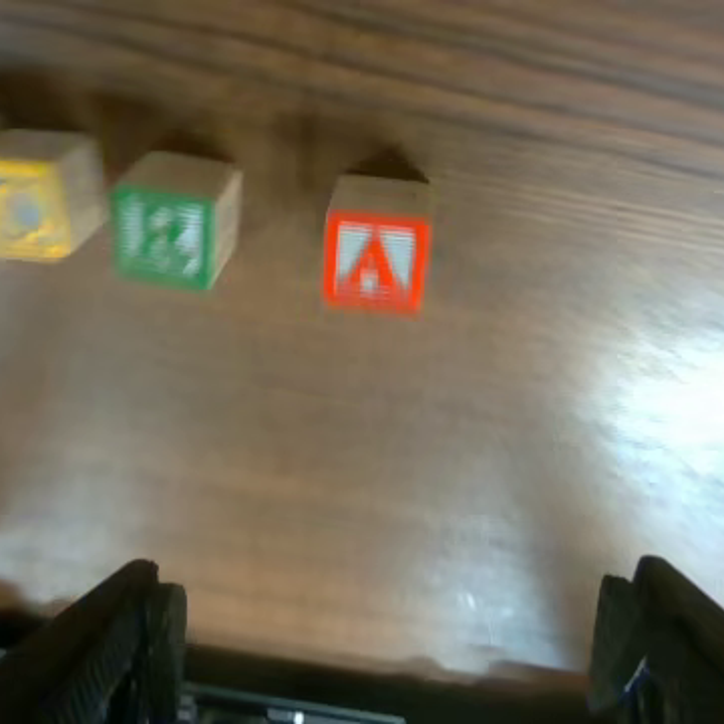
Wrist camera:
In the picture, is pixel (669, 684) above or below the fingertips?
below
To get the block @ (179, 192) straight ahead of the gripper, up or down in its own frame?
up
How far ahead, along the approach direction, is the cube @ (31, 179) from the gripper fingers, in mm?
113 millimetres
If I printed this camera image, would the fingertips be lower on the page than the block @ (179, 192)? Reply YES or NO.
YES
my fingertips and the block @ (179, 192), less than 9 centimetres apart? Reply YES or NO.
NO
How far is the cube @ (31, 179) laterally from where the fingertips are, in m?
left: 0.091 metres
